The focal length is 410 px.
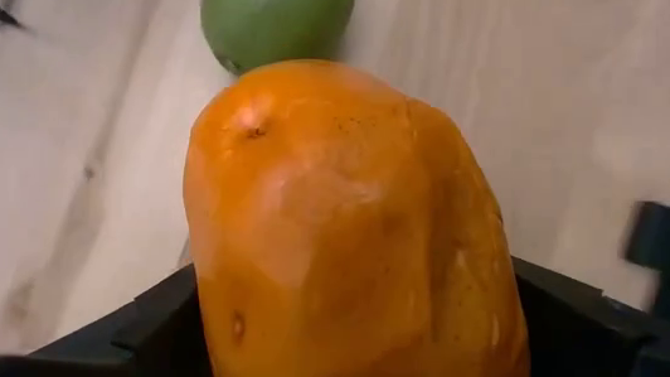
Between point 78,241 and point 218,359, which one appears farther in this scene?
point 78,241

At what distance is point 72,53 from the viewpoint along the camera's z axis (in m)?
0.149

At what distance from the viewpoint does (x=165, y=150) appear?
0.151 meters

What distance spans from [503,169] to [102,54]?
0.526 feet

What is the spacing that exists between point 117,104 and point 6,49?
46 millimetres

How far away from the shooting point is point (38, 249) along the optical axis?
5.77 inches

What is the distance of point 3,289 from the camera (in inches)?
5.72

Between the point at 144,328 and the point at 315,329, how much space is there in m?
0.027

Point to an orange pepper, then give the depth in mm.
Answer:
[348, 243], 61 mm

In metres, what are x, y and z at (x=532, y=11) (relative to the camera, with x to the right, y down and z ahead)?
(0.078, -0.070, 0.166)

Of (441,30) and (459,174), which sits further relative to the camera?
(441,30)

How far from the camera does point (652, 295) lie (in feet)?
0.550

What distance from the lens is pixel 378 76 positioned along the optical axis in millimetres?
159

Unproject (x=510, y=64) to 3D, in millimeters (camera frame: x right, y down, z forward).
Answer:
(69, -48, 165)

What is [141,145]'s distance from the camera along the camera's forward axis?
0.495 feet

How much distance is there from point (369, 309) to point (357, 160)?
0.023 metres

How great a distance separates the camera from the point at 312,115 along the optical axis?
0.221 ft
